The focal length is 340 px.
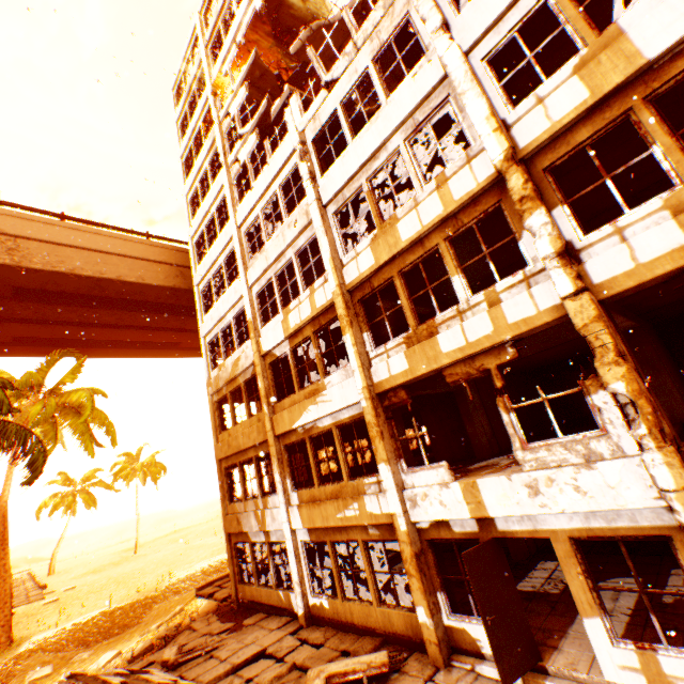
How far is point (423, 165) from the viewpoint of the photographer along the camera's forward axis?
1038cm

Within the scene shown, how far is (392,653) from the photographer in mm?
7758

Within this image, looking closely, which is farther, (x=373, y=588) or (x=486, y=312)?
(x=373, y=588)

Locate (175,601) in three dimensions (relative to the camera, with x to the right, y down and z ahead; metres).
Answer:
(-9.48, 14.79, 19.52)

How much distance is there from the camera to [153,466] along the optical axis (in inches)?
1662

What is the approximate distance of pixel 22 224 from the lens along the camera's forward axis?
16.6 m

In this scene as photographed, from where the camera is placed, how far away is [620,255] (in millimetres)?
5223

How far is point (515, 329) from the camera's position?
6.29m

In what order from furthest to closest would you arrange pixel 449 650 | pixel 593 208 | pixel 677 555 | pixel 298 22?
1. pixel 298 22
2. pixel 593 208
3. pixel 449 650
4. pixel 677 555

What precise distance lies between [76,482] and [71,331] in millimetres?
28215

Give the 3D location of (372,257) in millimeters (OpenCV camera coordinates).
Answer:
(799, -2230, 8977)

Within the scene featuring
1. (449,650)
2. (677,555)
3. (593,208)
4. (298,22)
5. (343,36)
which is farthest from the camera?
(298,22)

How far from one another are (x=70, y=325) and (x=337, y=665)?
78.9 ft

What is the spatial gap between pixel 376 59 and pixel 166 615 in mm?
26012

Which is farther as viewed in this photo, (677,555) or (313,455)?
(313,455)

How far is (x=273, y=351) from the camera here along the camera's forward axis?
41.3ft

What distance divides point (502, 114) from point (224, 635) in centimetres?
1656

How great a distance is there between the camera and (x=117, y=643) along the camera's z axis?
53.0 feet

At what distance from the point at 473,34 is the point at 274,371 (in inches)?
433

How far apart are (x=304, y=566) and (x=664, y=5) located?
1453 cm

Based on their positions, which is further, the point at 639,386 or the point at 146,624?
the point at 146,624

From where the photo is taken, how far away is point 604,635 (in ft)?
17.3

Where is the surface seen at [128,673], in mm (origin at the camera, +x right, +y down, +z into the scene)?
(-4895, 7618, 7852)
